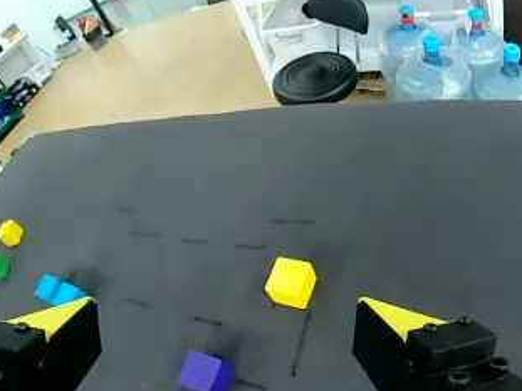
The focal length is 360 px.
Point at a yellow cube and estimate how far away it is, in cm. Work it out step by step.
Location: (292, 279)
Edges: (283, 304), (299, 260)
Size in pixels = √((299 − 283)² + (304 − 260)²) = 47 px
True size ≈ 3.9 cm
Distance = focal length × true size / size in pixels = 360 × 3.9 / 47 = 29.9 cm
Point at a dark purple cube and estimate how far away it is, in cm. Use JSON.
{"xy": [207, 375], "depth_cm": 24.0}
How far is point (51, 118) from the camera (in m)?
3.22
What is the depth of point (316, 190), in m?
0.36
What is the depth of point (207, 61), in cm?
259.9
